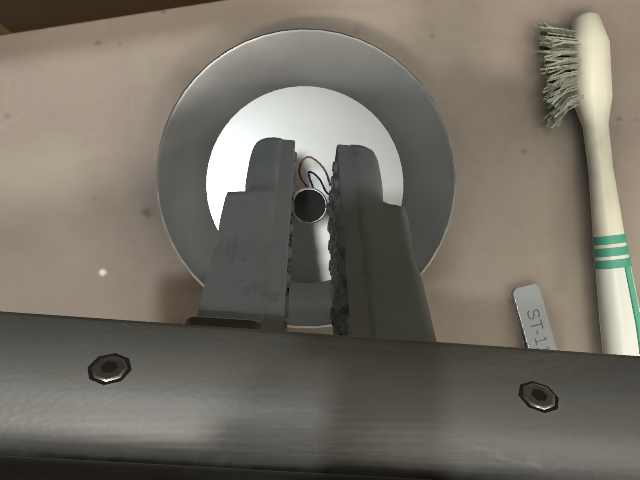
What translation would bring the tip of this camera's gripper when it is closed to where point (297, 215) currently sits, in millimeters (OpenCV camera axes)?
(-4, 11, 4)

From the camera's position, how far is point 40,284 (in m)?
0.18

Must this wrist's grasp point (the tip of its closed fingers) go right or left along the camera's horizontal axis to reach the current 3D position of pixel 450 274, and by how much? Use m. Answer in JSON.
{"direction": "right", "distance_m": 0.041}

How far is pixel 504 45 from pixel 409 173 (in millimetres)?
50

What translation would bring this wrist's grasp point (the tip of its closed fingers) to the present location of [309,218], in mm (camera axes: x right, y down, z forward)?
(-1, 11, 4)

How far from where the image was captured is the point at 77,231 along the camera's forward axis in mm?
177

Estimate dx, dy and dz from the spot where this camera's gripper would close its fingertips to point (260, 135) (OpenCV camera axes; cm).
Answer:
(-1.5, -1.3, 1.7)

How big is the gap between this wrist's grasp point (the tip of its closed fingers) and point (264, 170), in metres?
0.03

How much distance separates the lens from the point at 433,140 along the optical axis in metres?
0.17

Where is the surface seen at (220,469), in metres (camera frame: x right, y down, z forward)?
(-0.010, 0.023, 0.062)

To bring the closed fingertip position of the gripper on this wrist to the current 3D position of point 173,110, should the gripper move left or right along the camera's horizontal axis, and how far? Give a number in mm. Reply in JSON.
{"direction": "left", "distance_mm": 36}

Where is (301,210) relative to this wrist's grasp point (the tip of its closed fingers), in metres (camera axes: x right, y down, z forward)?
(-0.003, 0.009, 0.004)

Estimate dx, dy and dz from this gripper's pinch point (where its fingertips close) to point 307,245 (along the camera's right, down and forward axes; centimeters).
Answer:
(-0.2, 1.9, 1.7)

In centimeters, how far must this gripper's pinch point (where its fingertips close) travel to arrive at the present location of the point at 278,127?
2.5

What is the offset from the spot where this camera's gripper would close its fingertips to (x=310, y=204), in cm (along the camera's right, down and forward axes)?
(-0.1, 0.8, 0.4)

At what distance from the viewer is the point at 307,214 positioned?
16.7 cm

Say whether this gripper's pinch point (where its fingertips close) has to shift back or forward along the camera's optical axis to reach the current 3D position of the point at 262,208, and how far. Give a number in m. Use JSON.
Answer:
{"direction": "back", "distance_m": 0.037}

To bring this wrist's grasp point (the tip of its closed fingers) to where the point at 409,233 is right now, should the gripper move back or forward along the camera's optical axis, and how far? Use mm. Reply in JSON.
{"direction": "back", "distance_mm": 38}
